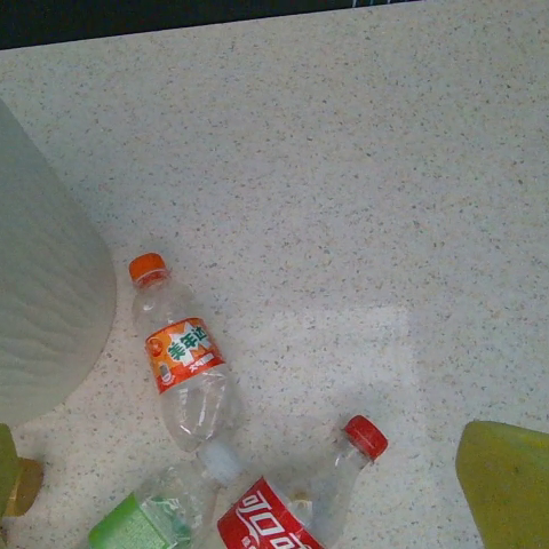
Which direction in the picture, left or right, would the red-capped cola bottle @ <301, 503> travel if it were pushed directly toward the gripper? left
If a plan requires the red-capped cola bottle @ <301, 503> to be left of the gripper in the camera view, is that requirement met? no
